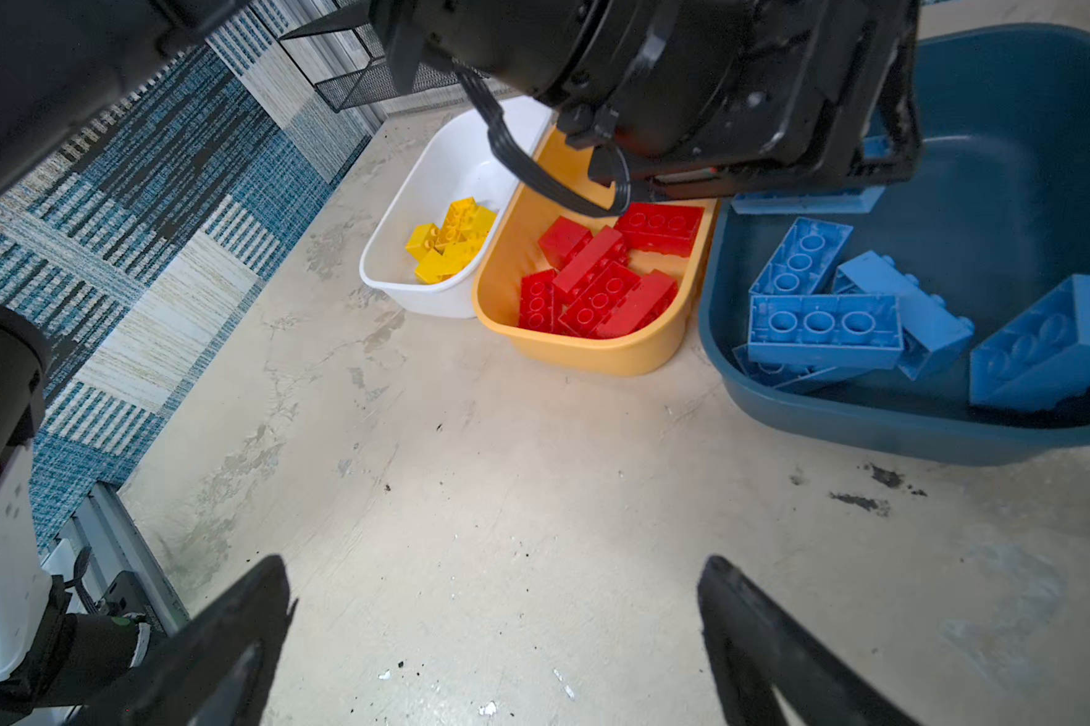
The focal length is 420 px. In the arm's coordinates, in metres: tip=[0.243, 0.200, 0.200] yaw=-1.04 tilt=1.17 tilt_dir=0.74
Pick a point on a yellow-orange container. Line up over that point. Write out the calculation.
Yellow-orange container: pixel (634, 354)
Where the gripper would land: (646, 653)
Offset right in the image ≈ 0.033 m (measured in the arm's xy plane; from this camera angle, the point appears left of the landing spot)
Offset up in the image ≈ 0.144 m
Image right, in the arm's axes = (cos(yaw), sin(yaw)) = (cos(-1.04), sin(-1.04)) = (0.506, -0.862)
Image up, in the arm's axes = (-sin(yaw), cos(yaw)) = (0.862, 0.506)
Move = offset right · image right + offset up · image up = 0.033 · (0.506, -0.862) + 0.144 · (0.862, 0.506) = (0.141, 0.044) m
Goal = tip + move = (0.243, 0.200) + (0.141, 0.044) = (0.384, 0.244) m
Distance to move = √(0.141² + 0.044²) = 0.148 m
Already lined up (within 0.02 m)? 0.148 ≥ 0.02, so no
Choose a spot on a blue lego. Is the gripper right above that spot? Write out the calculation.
Blue lego: pixel (939, 333)
Where the gripper would land: (646, 653)
Offset right in the image ≈ 0.174 m
Offset up in the image ≈ 0.117 m
Image right, in the arm's axes = (cos(yaw), sin(yaw)) = (cos(-1.04), sin(-1.04)) = (0.506, -0.862)
Image up, in the arm's axes = (-sin(yaw), cos(yaw)) = (0.862, 0.506)
Move = offset right · image right + offset up · image up = 0.174 · (0.506, -0.862) + 0.117 · (0.862, 0.506) = (0.189, -0.091) m
Goal = tip + move = (0.243, 0.200) + (0.189, -0.091) = (0.432, 0.109) m
Distance to move = √(0.189² + (-0.091)²) = 0.210 m
Lined up (within 0.02 m)? 0.210 ≥ 0.02, so no
